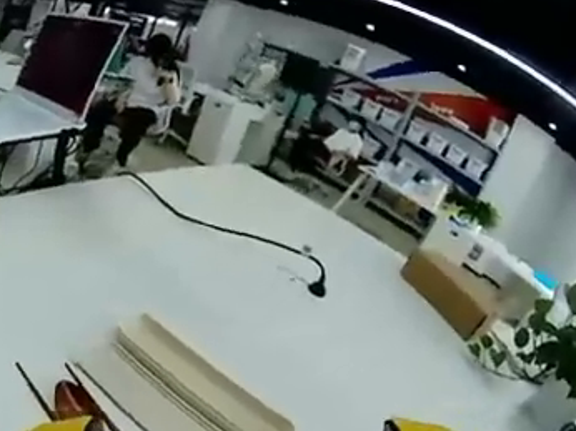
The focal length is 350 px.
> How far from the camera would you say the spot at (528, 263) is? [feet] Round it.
About 15 ft.
